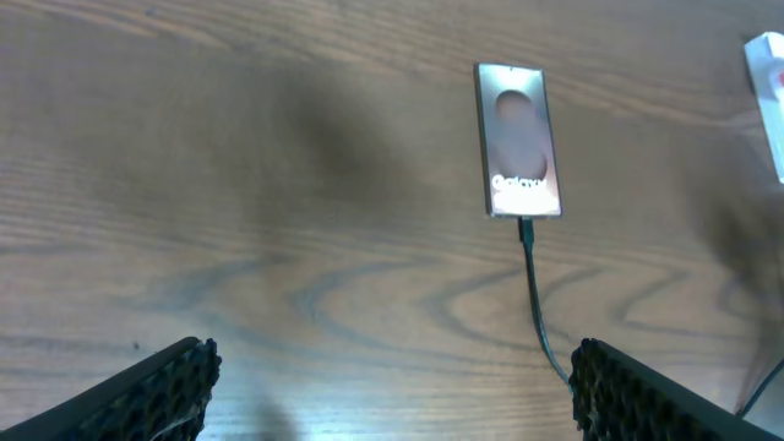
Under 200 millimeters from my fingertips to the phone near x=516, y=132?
no
